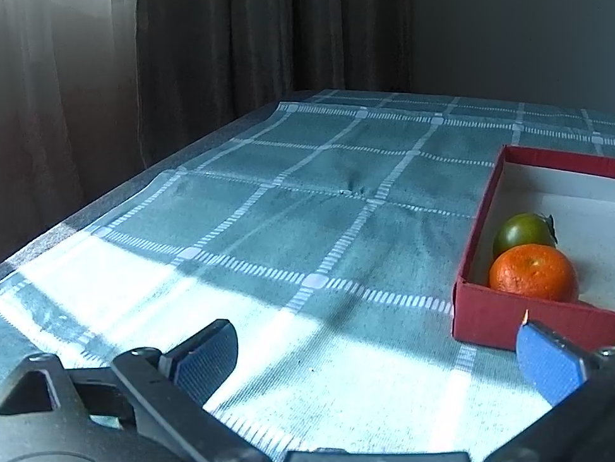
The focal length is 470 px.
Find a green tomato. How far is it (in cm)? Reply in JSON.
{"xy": [521, 229], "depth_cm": 24.4}
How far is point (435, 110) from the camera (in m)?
0.579
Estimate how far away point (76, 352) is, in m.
0.195
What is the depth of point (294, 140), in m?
0.485
